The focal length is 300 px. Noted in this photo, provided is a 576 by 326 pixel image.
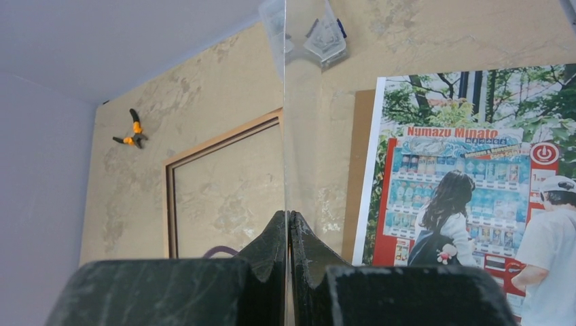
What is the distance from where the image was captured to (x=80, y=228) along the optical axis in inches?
32.42

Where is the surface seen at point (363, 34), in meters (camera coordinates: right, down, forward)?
(0.126, -0.237, 0.525)

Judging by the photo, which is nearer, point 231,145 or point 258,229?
point 258,229

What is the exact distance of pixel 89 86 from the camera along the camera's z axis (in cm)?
84.0

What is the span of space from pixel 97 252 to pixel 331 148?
680mm

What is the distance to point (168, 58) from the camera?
761mm

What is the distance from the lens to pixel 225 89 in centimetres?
66.1

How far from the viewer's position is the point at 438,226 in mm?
401

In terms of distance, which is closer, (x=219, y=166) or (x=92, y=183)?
(x=219, y=166)

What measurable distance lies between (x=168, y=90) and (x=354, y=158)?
0.54 m

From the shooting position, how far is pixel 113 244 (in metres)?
0.73

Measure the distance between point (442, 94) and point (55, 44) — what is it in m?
0.83

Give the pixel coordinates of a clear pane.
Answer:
(289, 122)

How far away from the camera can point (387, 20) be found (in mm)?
508

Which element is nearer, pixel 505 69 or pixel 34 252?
pixel 505 69

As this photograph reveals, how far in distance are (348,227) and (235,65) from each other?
43.8 cm

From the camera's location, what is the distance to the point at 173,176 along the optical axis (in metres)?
0.68

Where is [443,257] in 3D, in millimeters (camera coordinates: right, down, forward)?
(200, 121, 390)
